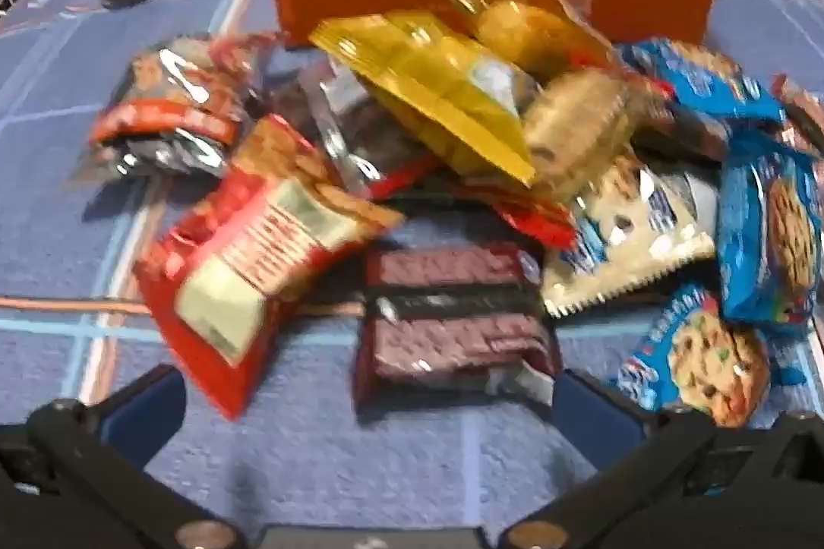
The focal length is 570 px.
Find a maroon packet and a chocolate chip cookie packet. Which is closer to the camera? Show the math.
Maroon packet: at (455, 320), depth ≈ 18.6 cm
Chocolate chip cookie packet: at (767, 235), depth ≈ 16.0 cm
Comparison: 16.0 < 18.6
Closer to the camera: chocolate chip cookie packet
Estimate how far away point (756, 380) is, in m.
0.155
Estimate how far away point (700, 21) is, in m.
0.315
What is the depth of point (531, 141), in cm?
20.2
